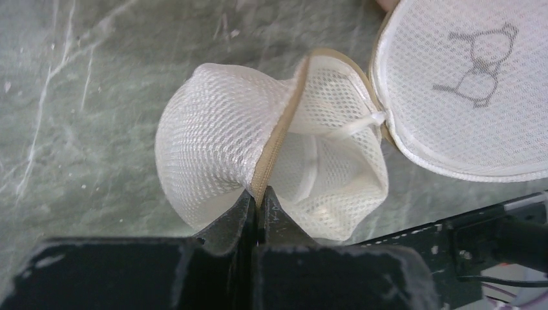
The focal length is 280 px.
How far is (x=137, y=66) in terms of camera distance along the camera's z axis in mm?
264

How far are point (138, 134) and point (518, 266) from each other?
1.862ft

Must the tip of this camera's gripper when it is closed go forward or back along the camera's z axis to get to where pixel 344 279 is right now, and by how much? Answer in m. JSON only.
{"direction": "back", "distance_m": 0.118}

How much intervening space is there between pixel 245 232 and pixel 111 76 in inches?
9.62

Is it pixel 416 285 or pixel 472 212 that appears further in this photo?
pixel 472 212

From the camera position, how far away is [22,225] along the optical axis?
23.6 centimetres

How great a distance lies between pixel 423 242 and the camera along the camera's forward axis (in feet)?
1.214

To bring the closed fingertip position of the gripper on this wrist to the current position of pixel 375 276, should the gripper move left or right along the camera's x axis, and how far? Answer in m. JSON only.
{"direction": "right", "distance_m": 0.018}

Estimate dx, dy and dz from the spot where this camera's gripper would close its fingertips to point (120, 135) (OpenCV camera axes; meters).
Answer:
(-0.137, -0.038, 0.110)

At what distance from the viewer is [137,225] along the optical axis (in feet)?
0.865

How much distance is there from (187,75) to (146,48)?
45 millimetres

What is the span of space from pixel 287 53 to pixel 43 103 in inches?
9.37

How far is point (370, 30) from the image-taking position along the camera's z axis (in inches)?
13.66

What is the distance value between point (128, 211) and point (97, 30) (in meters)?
0.170

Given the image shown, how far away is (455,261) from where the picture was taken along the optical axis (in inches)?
15.08

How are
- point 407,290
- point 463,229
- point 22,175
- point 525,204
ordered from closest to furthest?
point 407,290 → point 22,175 → point 463,229 → point 525,204

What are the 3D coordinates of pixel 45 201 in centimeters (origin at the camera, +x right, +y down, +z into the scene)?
(-19.9, 3.9, 24.1)

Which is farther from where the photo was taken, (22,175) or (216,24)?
(216,24)

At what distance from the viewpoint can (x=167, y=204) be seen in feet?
0.894

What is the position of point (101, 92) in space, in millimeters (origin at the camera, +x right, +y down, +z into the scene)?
(-158, -59, 254)

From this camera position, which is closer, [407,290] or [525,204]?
[407,290]

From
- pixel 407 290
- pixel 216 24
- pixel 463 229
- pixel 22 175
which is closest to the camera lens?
pixel 407 290

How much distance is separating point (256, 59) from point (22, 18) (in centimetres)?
20.7

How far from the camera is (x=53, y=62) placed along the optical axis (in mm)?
243

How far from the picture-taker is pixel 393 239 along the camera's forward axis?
355mm

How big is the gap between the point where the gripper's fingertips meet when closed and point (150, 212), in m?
0.167

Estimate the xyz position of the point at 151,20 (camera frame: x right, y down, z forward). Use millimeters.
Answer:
(-118, -132, 268)
